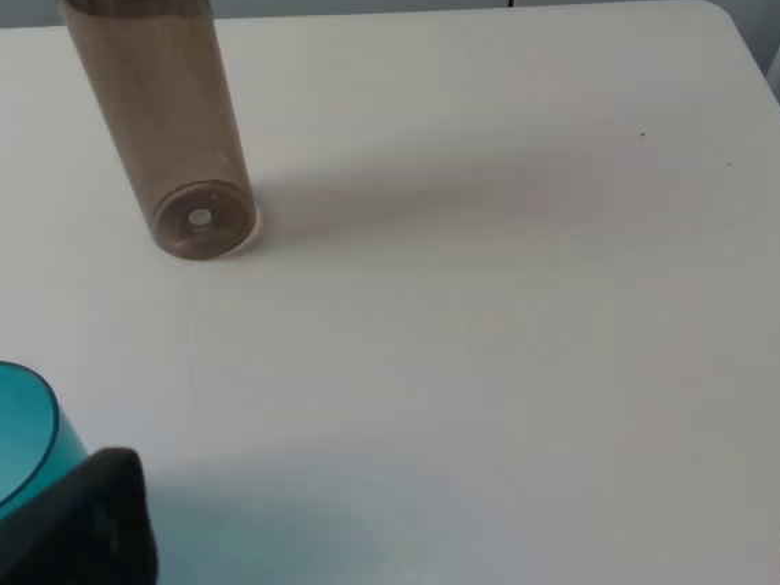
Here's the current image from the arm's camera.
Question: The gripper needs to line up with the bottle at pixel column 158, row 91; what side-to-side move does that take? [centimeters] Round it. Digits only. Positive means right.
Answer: -12

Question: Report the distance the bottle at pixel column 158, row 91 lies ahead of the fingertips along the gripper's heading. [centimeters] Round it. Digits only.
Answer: 29

